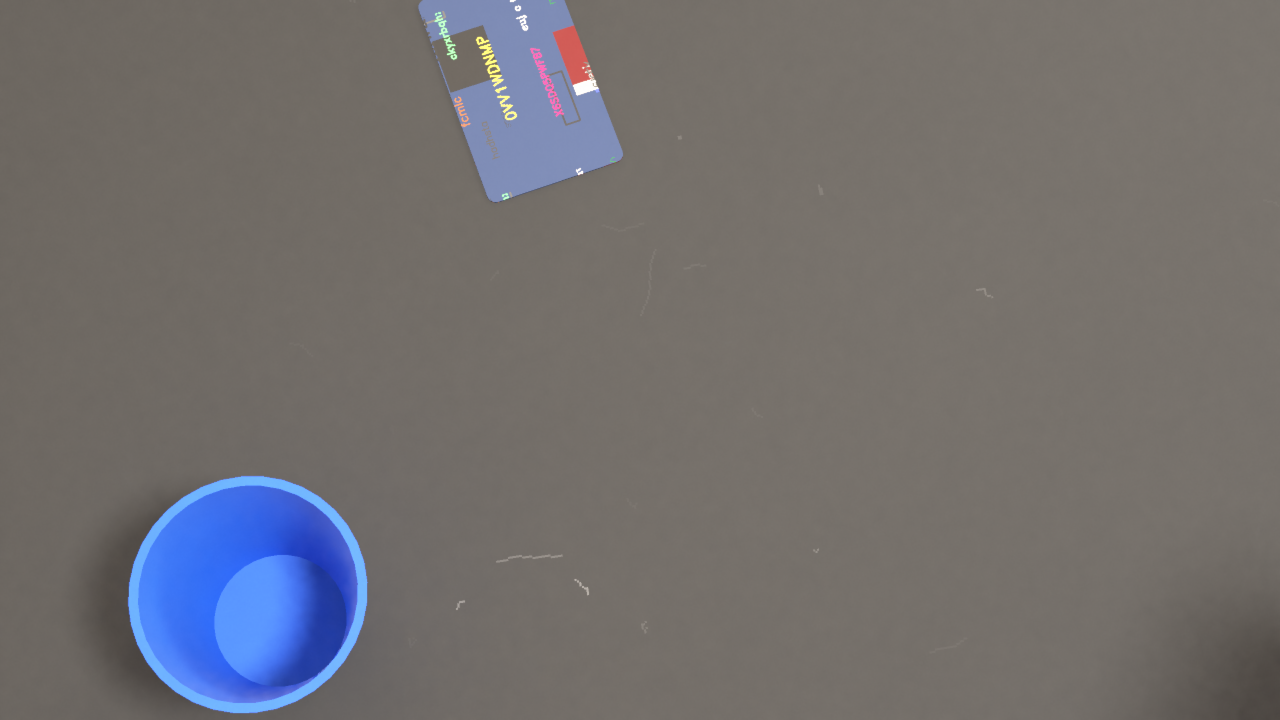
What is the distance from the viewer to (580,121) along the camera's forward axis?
2.561 ft

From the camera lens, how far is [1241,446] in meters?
0.763

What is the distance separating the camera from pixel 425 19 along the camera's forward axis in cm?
78.8

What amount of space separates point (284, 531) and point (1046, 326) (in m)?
0.291

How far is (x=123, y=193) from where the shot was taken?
76.8 cm

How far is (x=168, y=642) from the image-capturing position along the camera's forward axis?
66.9cm

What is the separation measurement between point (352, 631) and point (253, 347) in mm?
148

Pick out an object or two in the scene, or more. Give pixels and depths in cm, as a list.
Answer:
- cup (247, 594): 73.1 cm

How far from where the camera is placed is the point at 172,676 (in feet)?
2.115

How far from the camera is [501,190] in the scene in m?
0.773

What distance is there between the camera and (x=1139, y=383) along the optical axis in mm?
767

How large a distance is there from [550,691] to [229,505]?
0.449ft

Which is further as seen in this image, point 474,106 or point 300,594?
point 474,106

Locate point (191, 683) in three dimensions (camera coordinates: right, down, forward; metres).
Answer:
(-0.143, 0.103, 0.655)

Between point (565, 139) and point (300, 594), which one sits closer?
point (300, 594)

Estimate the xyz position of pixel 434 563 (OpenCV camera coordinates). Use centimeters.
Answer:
(-7.4, 7.3, 74.1)

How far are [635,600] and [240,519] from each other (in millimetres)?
145
